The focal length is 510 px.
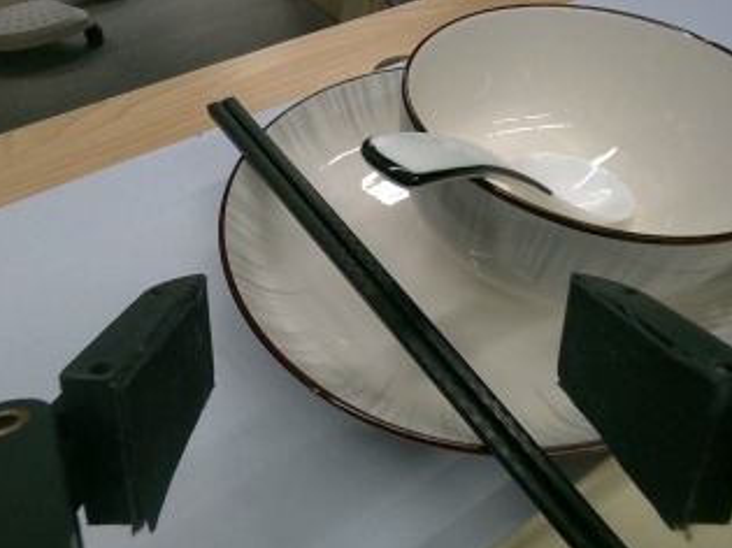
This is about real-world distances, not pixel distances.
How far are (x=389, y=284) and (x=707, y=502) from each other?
0.090 m

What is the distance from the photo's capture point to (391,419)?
13.5 centimetres

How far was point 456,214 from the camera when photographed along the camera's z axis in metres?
0.138

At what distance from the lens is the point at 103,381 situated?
0.204 feet

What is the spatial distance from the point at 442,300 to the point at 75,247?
0.153 meters

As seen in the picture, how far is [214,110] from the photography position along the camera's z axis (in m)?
0.200

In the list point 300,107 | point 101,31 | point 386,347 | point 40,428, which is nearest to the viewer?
point 40,428

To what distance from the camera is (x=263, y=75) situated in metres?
0.325

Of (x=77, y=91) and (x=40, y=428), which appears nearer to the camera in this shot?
(x=40, y=428)

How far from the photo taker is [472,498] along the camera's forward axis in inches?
5.85

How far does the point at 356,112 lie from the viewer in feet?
0.743

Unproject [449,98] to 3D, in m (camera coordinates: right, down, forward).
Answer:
(0.028, -0.060, 0.176)

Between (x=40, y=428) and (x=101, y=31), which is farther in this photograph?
(x=101, y=31)

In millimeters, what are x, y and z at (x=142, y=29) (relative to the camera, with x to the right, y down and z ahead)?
(-702, -771, 1540)

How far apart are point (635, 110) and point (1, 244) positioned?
0.257 metres

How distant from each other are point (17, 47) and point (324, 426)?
5.536 ft

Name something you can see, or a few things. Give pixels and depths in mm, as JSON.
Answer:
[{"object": "bowl", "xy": [654, 147], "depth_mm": 183}, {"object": "chopsticks", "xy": [389, 300], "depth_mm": 146}, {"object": "plate", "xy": [307, 335], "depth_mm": 165}]

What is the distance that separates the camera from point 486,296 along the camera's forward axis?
0.605 ft
